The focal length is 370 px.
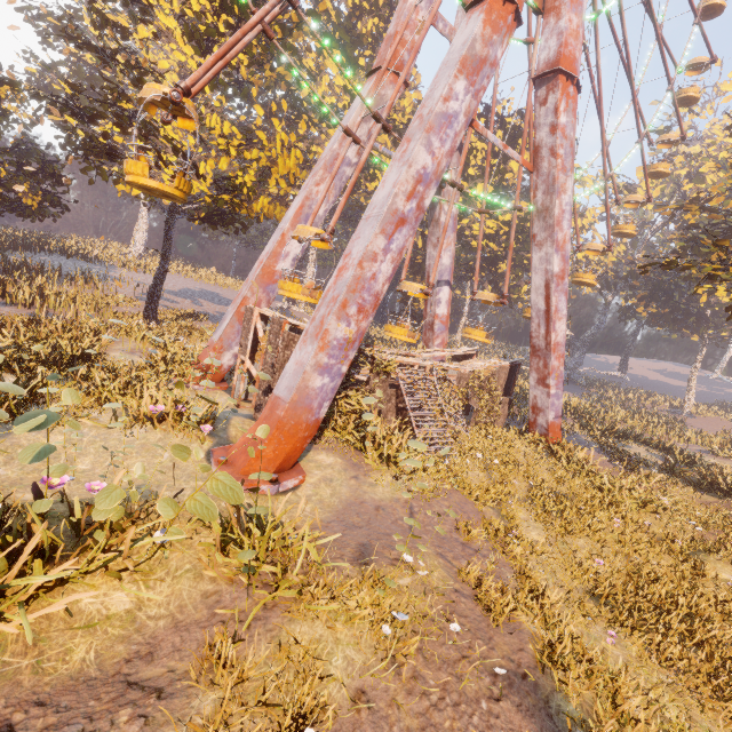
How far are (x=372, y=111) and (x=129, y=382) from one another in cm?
1269

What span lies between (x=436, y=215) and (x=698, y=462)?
67.8ft

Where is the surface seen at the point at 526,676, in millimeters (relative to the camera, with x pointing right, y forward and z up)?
(2453, 5586, -4739)

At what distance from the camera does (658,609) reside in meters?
8.70

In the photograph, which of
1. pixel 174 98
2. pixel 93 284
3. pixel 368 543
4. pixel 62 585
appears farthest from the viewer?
pixel 93 284

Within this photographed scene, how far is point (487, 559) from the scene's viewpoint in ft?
28.5

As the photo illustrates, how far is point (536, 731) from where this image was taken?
190 inches

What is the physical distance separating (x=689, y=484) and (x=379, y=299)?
1869 cm

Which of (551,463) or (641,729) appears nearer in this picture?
(641,729)

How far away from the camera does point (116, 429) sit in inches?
404

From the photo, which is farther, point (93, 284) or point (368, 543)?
point (93, 284)

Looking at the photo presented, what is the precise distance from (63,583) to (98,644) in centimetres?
96

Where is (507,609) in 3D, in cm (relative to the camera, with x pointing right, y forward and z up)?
(258, 669, -444)

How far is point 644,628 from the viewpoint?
758 centimetres

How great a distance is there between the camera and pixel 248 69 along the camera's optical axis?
70.4 feet

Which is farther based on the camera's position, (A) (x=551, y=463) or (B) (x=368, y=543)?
(A) (x=551, y=463)

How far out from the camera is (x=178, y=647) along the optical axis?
508 cm

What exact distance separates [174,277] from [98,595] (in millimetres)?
47184

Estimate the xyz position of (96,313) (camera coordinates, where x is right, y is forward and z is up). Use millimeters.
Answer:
(-16018, 21766, 3095)

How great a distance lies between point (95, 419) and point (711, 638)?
53.0 ft

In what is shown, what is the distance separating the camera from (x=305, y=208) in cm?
1623

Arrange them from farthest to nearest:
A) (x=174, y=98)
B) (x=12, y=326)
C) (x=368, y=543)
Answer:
(x=12, y=326), (x=174, y=98), (x=368, y=543)

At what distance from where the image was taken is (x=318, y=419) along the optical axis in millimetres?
10242
